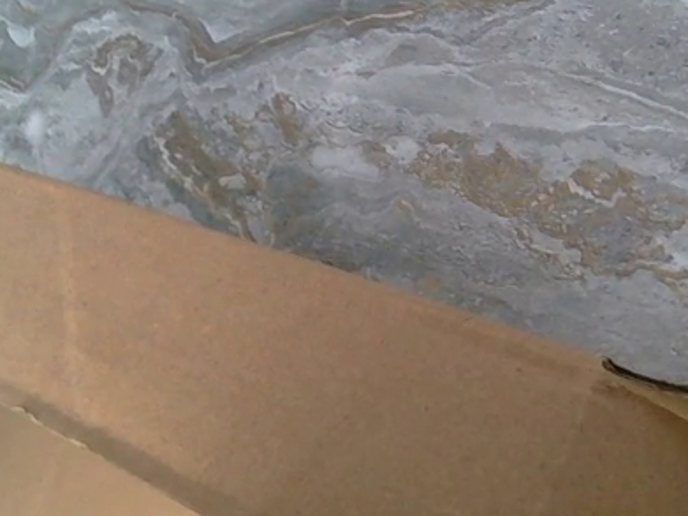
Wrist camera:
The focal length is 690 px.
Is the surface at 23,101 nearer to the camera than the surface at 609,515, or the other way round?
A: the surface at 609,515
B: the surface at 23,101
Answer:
A
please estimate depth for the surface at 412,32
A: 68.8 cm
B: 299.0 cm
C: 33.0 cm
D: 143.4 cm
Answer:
C
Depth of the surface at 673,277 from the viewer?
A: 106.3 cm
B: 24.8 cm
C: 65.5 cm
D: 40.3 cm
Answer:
B
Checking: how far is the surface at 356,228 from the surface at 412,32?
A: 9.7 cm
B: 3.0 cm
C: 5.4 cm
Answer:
A
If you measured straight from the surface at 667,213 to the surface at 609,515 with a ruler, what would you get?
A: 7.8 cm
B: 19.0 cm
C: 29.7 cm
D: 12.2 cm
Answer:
B
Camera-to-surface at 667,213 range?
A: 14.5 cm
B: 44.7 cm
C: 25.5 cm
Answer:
C
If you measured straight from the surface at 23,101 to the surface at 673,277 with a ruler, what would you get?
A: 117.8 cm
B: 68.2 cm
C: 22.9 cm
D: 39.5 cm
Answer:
D
